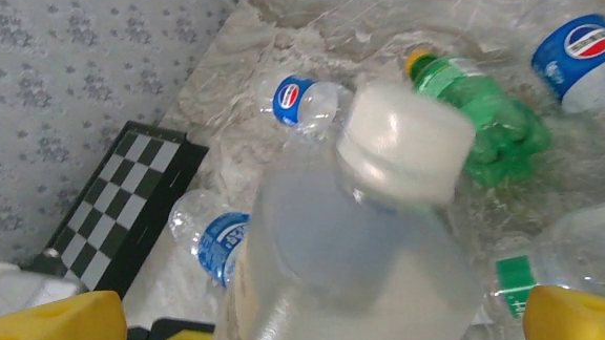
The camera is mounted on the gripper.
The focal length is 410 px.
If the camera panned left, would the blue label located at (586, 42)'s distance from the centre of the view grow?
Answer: yes
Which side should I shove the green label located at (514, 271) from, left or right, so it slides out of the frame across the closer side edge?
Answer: left
